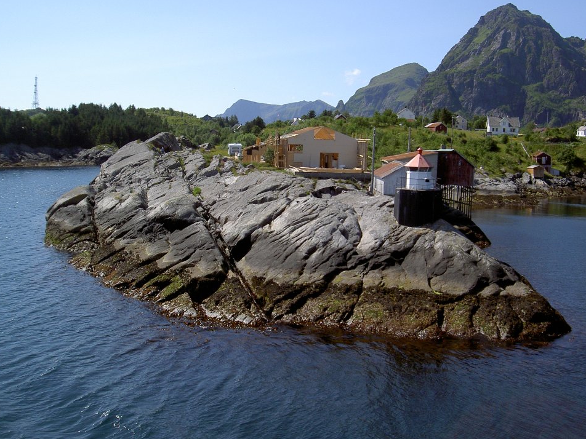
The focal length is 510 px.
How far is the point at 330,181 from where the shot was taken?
138ft

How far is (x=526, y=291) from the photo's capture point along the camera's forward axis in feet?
89.9

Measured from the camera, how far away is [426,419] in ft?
61.9

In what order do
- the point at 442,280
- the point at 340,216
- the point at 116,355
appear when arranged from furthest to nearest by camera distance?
the point at 340,216, the point at 442,280, the point at 116,355

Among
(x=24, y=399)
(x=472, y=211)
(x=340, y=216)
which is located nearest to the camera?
(x=24, y=399)

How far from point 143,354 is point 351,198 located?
65.1 ft

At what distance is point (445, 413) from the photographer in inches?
757

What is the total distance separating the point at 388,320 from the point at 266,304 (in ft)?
22.3

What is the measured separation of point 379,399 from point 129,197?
1265 inches

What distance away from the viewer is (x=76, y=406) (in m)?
19.2

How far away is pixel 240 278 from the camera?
31042 mm

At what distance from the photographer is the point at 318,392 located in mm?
20544

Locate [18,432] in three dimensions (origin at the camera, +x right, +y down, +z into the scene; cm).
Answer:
(-947, 735, 1757)

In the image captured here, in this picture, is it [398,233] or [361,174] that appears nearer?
[398,233]

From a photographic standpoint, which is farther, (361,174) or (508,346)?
(361,174)

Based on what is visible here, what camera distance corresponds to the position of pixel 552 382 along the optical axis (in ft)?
70.2

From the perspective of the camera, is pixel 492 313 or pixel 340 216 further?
pixel 340 216

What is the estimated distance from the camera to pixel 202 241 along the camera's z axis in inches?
1330

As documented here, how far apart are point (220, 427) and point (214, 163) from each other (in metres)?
39.8

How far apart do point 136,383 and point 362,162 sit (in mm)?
39643

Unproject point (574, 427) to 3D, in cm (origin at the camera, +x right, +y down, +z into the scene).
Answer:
(1018, 753, 1828)

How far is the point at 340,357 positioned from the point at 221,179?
2824 centimetres

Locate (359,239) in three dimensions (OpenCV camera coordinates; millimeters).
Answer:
(4086, 1236, 31415)
